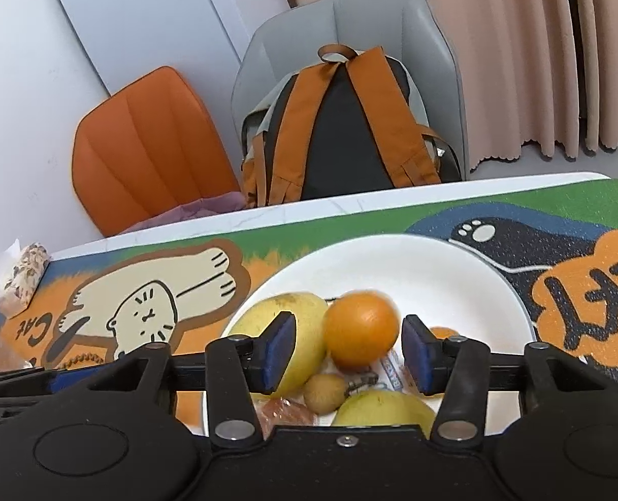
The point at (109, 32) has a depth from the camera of eighty-eight centimetres.
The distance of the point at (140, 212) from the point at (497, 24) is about one hundred thirty-four centimetres.
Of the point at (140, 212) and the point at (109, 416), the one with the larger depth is the point at (140, 212).
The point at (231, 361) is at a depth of nine centimetres.
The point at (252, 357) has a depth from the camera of ten centimetres.
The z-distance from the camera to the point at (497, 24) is one hundred two centimetres.
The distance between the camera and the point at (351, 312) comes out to twenty-one centimetres.
